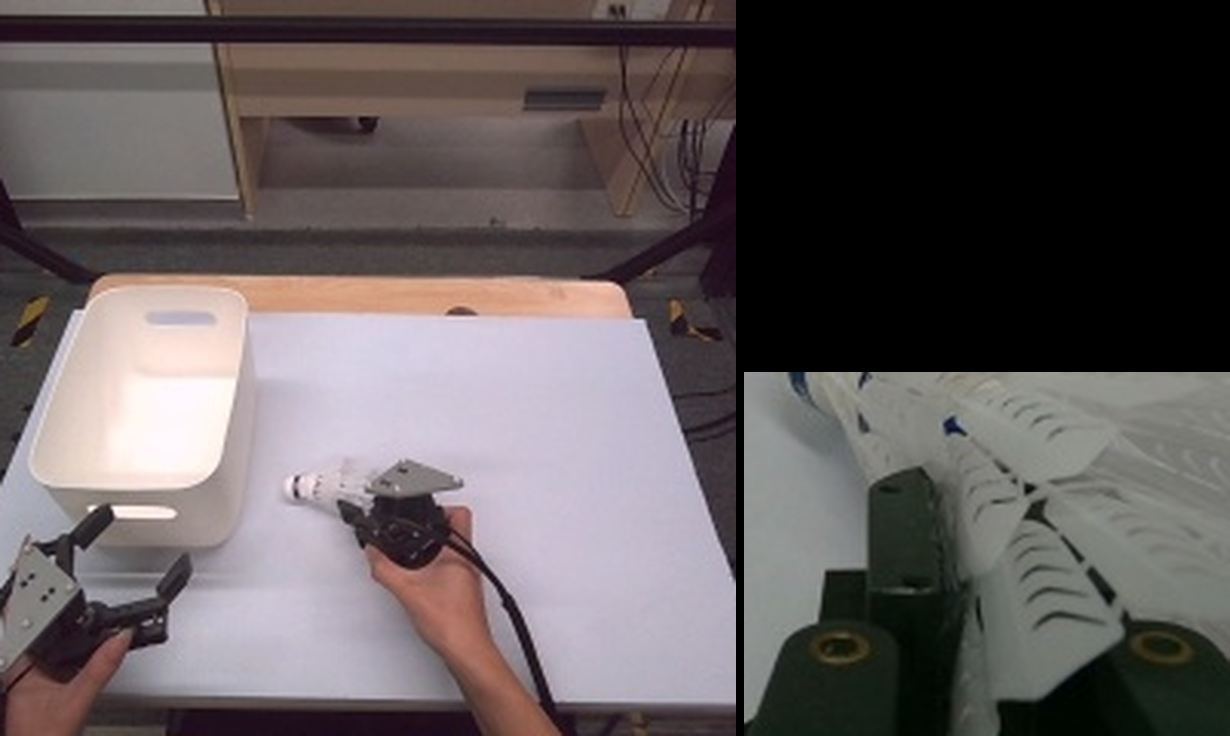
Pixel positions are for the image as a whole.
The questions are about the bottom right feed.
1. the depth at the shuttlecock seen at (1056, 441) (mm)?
115 mm
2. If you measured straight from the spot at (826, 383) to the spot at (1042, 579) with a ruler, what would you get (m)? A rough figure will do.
0.07 m
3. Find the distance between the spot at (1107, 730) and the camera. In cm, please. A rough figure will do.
7 cm
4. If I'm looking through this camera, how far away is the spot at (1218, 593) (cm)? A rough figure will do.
11 cm
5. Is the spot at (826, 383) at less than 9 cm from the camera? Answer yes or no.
No
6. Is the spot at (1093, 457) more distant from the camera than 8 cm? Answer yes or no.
Yes
